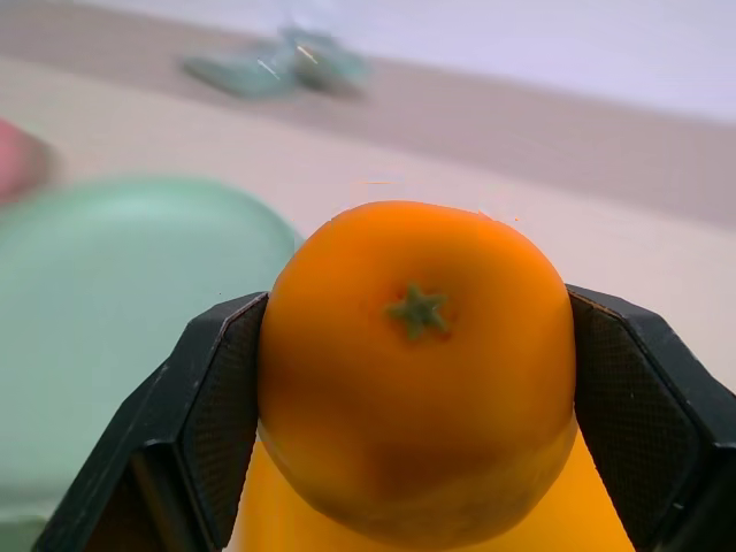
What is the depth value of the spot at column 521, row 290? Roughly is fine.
8 centimetres
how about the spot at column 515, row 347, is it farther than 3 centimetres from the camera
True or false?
True
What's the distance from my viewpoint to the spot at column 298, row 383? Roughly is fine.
8 centimetres
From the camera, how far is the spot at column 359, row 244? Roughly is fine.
9 centimetres
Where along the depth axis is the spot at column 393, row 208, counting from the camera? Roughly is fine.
9 centimetres
